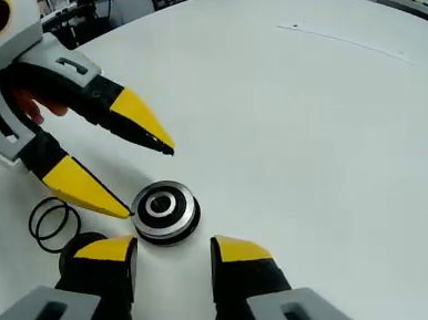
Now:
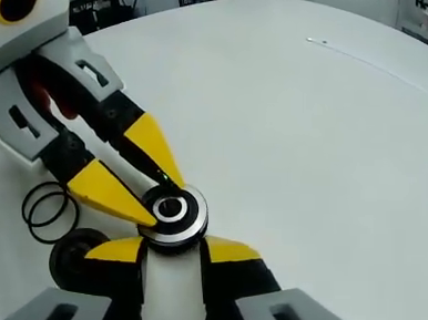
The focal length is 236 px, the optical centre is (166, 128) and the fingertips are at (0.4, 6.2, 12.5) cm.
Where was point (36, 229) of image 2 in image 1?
[43, 242]
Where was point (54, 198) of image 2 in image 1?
[57, 211]
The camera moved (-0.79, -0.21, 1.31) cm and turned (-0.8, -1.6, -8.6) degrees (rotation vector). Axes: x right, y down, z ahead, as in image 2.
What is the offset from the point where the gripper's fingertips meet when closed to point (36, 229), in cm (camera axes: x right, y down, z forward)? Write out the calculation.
Same point in image 1: (43, 242)
Lens distortion: too large to triangulate
Estimated depth ~ 14.1 cm
Right of the camera ~ -9.5 cm
Down from the camera ~ 7.4 cm
From the fingertips = (right, down, depth) - fingertips = (-9.5, 7.4, 14.1) - (0.4, 6.2, 12.5) = (-9.9, 1.2, 1.6) cm
Would closing now pinch that exact spot? no
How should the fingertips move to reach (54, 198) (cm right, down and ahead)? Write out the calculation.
Same point in image 1: (57, 211)
Lens distortion: too large to triangulate
Estimated depth ~ 16.4 cm
Right of the camera ~ -8.8 cm
Down from the camera ~ 5.5 cm
From the fingertips = (right, down, depth) - fingertips = (-8.8, 5.5, 16.4) - (0.4, 6.2, 12.5) = (-9.2, -0.7, 3.9) cm
Would closing now pinch that exact spot? no
